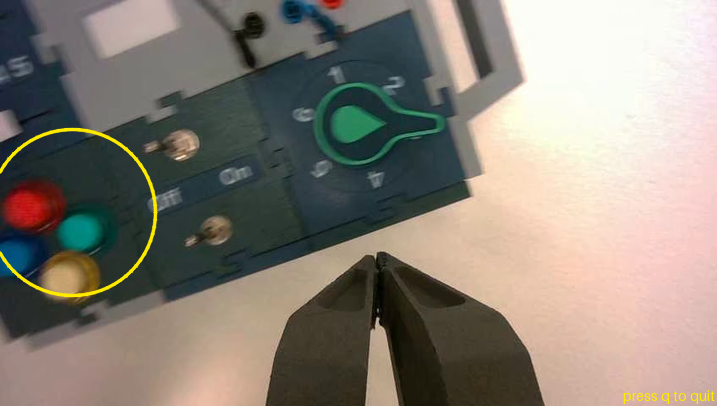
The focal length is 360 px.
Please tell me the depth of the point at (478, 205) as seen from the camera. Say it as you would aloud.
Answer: Two hundred forty-five millimetres
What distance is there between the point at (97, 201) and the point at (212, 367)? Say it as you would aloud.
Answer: One hundred thirty-five millimetres
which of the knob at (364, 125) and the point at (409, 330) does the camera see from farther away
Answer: The knob at (364, 125)
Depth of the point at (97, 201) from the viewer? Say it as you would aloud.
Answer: Two hundred twenty millimetres
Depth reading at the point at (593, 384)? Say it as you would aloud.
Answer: Two hundred sixty-eight millimetres
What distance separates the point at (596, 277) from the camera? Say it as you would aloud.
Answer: Two hundred fifty-six millimetres
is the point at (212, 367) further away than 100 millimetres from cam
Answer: Yes
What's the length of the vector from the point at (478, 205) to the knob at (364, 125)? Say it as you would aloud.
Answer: Ninety-six millimetres
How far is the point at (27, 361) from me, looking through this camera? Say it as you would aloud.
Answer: Two hundred fifty-three millimetres
